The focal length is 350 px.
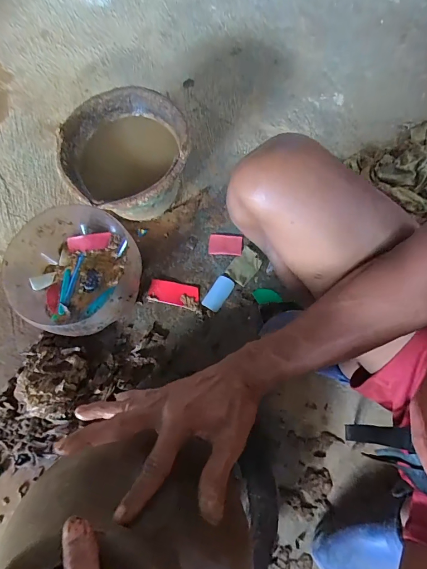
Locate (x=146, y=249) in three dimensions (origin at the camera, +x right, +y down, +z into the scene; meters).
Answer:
(-0.147, -0.078, 0.758)

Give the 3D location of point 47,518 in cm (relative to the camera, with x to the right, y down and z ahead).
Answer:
(-14.5, 20.3, 30.0)

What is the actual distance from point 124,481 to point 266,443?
0.37 meters

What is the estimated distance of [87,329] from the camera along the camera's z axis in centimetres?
62.6

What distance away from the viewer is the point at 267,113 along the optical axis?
874 millimetres

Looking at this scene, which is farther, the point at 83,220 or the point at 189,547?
the point at 83,220

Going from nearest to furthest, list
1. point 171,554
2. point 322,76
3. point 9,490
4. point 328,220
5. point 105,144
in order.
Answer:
point 171,554 < point 328,220 < point 9,490 < point 105,144 < point 322,76

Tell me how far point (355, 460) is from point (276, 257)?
44.1 cm

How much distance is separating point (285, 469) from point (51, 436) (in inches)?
16.79

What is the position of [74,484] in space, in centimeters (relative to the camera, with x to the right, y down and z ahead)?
(-12.7, 18.2, 31.4)

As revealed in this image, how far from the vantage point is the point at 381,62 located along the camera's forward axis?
863 millimetres

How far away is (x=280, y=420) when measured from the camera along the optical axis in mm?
638

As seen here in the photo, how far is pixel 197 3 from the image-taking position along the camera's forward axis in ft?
3.40

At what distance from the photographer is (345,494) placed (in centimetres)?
60.1

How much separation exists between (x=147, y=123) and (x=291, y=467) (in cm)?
75.1

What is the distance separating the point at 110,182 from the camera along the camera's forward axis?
775 millimetres

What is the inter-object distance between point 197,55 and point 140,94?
14.24 inches

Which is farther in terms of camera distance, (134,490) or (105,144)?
(105,144)

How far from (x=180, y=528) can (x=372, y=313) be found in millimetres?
257

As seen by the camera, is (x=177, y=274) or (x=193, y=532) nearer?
(x=193, y=532)

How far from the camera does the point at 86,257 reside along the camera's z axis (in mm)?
743

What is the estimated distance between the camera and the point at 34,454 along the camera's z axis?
63.7cm

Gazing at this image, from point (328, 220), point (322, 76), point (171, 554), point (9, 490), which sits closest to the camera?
point (171, 554)
